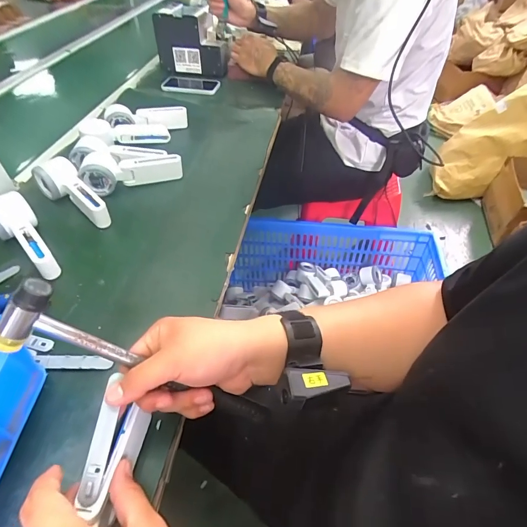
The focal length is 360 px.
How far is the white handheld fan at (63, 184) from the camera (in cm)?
56.8
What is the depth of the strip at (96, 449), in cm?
28.7
